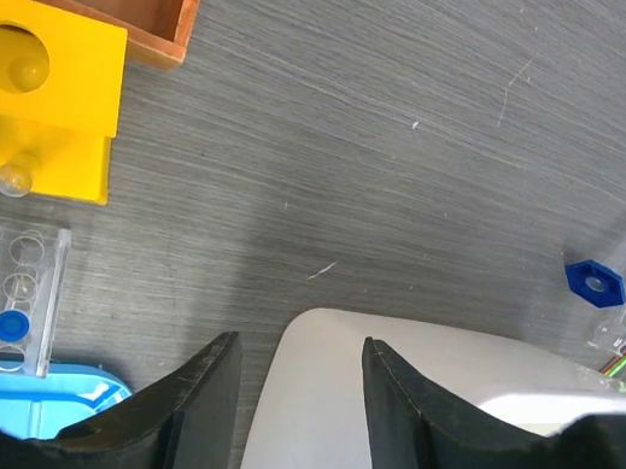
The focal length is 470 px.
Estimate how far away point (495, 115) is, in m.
0.364
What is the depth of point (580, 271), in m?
0.445
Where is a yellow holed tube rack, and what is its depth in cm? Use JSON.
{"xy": [21, 76], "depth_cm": 16.2}
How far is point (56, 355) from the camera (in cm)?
28.0
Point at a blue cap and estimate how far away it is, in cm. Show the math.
Position in the image: (12, 323)
Endpoints: (11, 310), (11, 341)
Apparent size = 341 − 310 = 31 px
Physical size ≈ 1.3 cm
Distance from the camera = focal length × physical size ÷ apparent size = 470 × 1.3 ÷ 31 = 19.7 cm
